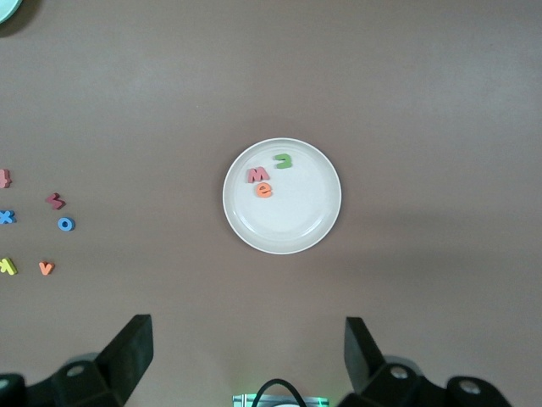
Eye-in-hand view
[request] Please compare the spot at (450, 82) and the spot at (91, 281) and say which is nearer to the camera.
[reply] the spot at (450, 82)
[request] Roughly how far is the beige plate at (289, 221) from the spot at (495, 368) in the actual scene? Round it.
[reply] 51 cm
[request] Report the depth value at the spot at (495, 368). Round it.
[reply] 64 cm
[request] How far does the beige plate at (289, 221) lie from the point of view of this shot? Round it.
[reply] 58 cm
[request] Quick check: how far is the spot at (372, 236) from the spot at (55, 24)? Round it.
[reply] 63 cm
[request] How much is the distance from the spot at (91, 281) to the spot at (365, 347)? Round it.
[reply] 63 cm
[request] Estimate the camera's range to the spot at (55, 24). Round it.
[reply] 52 cm
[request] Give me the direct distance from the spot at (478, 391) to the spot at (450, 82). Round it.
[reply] 55 cm
